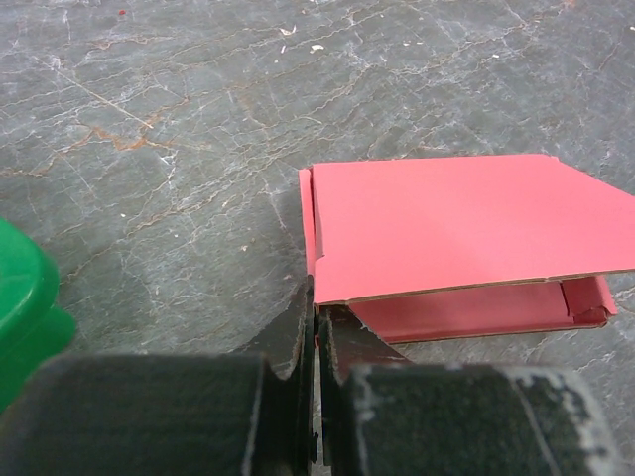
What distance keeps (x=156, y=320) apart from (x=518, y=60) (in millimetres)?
294

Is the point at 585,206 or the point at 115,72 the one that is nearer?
the point at 585,206

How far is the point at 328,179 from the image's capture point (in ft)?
0.564

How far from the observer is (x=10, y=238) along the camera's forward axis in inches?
4.64

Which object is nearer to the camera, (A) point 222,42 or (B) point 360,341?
(B) point 360,341

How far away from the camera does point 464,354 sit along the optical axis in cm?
18.1

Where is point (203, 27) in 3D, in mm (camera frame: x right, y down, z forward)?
(-81, -143, 260)

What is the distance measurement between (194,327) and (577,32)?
355 mm

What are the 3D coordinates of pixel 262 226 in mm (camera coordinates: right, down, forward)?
(-31, -6, 199)

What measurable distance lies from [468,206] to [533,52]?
218 millimetres

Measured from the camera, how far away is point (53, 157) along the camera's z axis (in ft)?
0.666

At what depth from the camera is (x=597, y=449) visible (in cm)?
3.0

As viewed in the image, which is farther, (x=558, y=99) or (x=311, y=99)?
(x=558, y=99)

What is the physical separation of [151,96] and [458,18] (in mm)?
232

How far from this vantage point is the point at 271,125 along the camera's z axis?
0.229m

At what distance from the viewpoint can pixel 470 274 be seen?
0.106 metres

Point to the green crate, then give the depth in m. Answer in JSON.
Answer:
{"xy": [25, 307], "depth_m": 0.111}

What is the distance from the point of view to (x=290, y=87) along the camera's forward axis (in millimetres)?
244
